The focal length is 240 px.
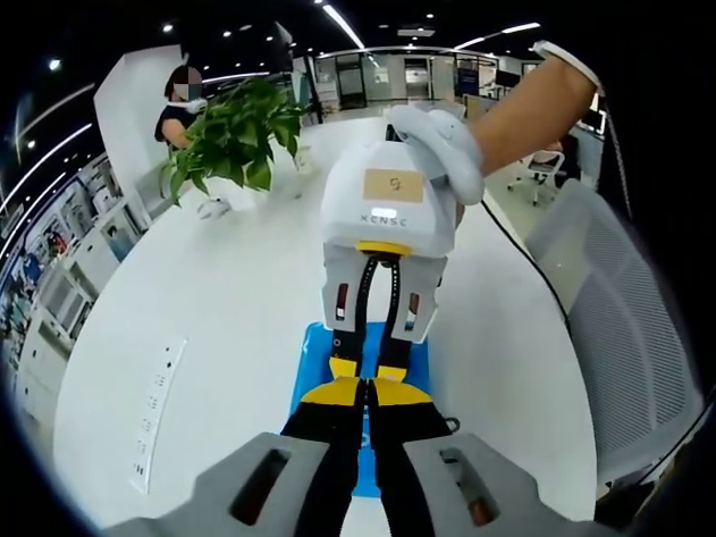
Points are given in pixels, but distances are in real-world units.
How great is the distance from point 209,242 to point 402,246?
554 mm

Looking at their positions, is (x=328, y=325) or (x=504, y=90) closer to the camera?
(x=328, y=325)

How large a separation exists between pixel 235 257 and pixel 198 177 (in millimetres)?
236

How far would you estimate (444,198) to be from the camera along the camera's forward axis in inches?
4.43

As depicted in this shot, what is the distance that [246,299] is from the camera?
1.164ft

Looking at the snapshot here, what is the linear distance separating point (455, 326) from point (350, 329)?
0.553 ft

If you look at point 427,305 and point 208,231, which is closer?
point 427,305

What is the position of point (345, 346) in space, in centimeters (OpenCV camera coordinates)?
(-0.9, 5.7, 16.8)

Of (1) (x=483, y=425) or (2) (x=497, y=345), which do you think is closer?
(1) (x=483, y=425)

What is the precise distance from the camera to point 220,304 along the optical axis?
1.156 ft

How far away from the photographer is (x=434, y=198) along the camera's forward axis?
0.322 ft

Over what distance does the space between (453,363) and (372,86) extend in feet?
19.965

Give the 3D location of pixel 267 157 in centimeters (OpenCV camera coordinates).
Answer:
(-20.5, -24.9, 46.9)

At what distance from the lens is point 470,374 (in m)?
0.227

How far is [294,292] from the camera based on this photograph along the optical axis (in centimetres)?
35.3

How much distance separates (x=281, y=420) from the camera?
21.6cm

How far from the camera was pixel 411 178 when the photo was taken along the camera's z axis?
9.7 cm

